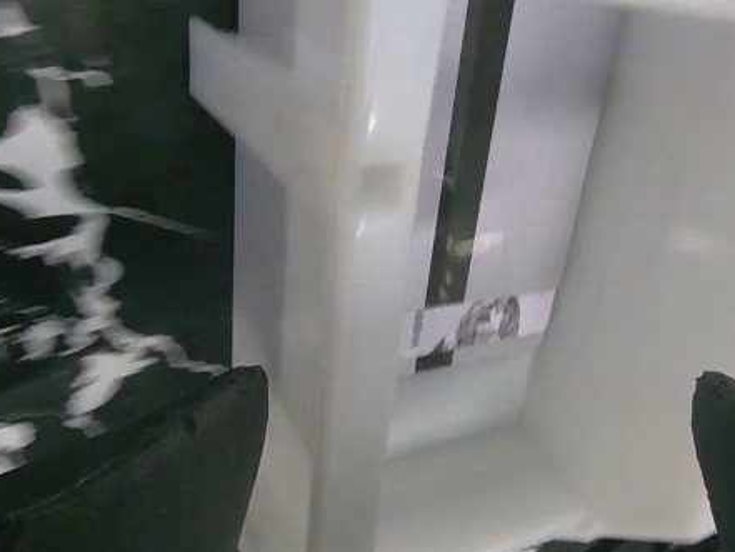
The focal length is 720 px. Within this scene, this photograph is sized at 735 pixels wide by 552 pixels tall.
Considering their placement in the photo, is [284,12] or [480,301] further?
[480,301]

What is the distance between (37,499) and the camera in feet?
0.286

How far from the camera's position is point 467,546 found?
0.198 m

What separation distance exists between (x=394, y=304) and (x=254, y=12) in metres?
0.071

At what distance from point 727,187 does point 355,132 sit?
0.114 meters

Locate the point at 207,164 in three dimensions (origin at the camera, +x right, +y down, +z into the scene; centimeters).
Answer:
(-3.3, -2.4, 16.3)

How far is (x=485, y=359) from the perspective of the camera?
219 mm

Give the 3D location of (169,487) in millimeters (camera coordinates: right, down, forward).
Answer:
(-29, 31, 111)

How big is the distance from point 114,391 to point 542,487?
0.409ft

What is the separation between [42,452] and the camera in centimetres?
17.7

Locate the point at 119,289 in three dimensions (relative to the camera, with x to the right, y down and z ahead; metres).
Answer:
(-0.053, 0.003, 0.167)

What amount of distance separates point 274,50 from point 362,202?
52 millimetres

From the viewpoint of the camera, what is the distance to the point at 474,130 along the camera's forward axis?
0.184 m

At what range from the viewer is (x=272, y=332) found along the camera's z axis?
0.502ft

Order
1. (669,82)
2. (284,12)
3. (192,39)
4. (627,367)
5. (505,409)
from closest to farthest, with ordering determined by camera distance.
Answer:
(284,12), (192,39), (669,82), (627,367), (505,409)

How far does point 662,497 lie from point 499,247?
3.33 inches

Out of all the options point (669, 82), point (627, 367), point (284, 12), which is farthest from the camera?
point (627, 367)

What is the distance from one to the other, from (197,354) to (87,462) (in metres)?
0.082

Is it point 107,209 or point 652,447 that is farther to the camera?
point 652,447

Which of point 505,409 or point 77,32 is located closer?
point 77,32

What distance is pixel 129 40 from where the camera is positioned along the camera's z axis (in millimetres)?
146

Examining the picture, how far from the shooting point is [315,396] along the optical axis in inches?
4.31

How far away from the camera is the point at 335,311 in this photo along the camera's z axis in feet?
0.324
